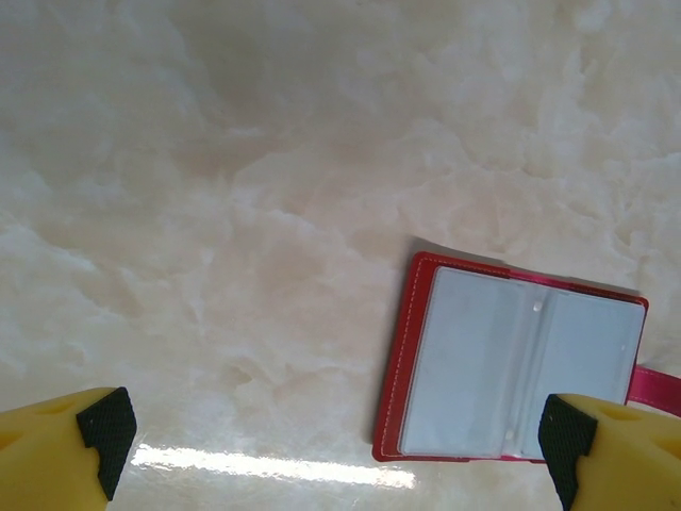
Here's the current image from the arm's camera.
To grab the red card holder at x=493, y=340, do I steer left or right?
Going by the photo, right.

how far ahead of the gripper tips is the red card holder along its axis
0.105 m ahead.

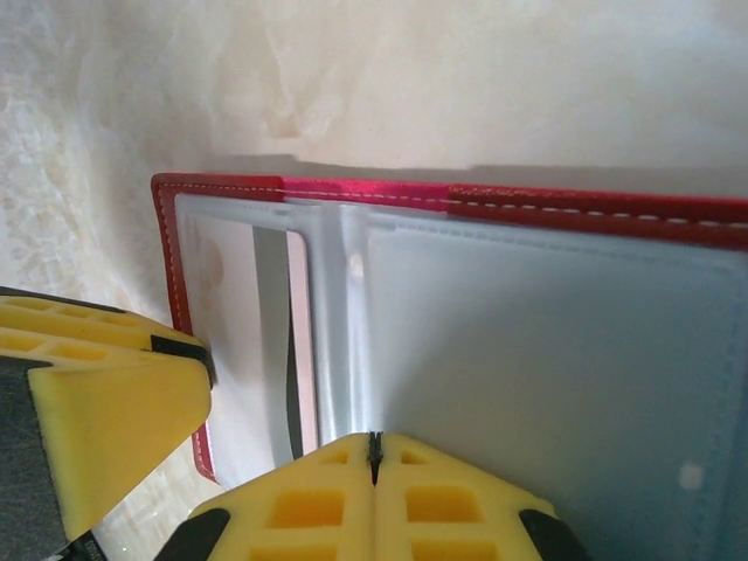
To grab the card holder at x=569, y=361, do I steer left or right?
Going by the photo, right.

